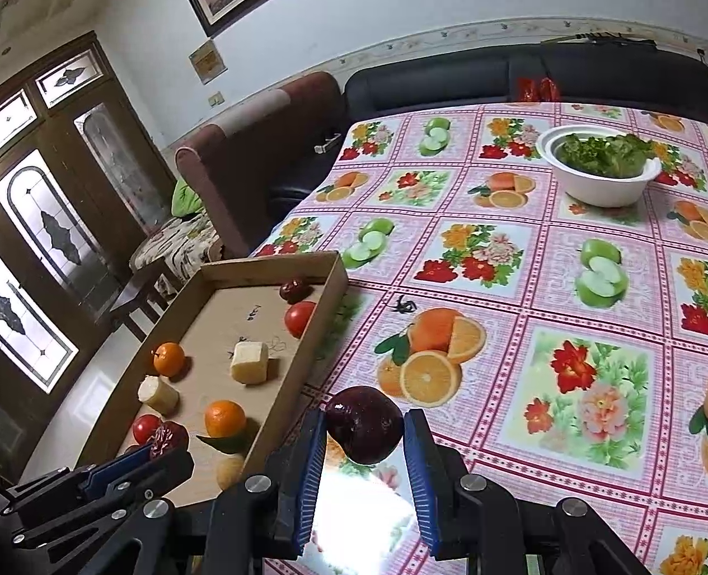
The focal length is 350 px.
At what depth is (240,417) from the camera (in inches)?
9.02

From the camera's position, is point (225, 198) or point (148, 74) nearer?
point (225, 198)

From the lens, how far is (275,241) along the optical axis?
472 mm

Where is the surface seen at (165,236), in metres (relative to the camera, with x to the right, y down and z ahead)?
(-1.370, -0.409, 2.244)

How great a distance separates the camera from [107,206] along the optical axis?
242.7cm

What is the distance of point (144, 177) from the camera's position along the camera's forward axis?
2.73 m

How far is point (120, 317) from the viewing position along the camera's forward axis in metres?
1.54

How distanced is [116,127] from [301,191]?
97.46 inches

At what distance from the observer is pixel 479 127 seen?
0.46 meters

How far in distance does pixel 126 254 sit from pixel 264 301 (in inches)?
120.50

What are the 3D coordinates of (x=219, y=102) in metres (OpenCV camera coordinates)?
(-1.003, -1.422, 2.195)

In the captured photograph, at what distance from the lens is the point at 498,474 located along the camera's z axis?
164mm

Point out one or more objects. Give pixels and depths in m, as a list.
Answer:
- tray (320, 303): 0.283 m
- dark red plum (364, 423): 0.108 m

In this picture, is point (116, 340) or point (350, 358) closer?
point (350, 358)

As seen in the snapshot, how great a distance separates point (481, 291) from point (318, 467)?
22.7 cm

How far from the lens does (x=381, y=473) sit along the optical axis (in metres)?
0.19

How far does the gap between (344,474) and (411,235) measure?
0.842 ft

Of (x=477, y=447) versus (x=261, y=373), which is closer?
(x=477, y=447)
